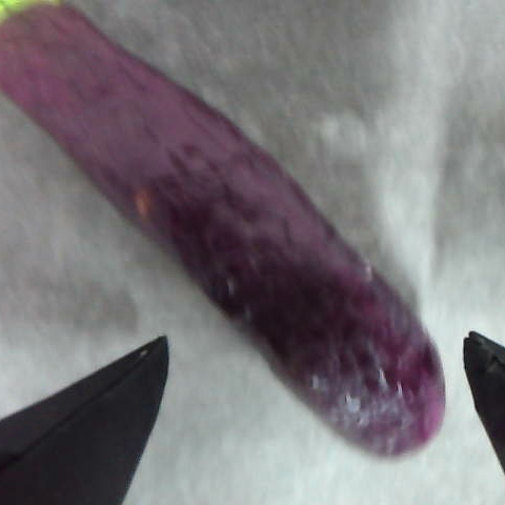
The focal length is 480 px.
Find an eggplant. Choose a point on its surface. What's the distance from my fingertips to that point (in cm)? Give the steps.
Where the fingertips would meet: at (318, 349), depth ≈ 13.3 cm
Eggplant: at (170, 162), depth ≈ 11.7 cm
Forward = object depth − fingertip depth = 11.7 − 13.3 = -1.6 cm
Right of the fingertips ≈ -3.6 cm
Down from the fingertips ≈ -4.9 cm
Distance = √(forward² + right² + down²) = √((-1.6)² + (-3.6)² + (-4.9)²) = 6.3 cm
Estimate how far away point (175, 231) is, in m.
0.118
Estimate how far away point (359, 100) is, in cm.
15.8
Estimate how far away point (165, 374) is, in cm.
12.7
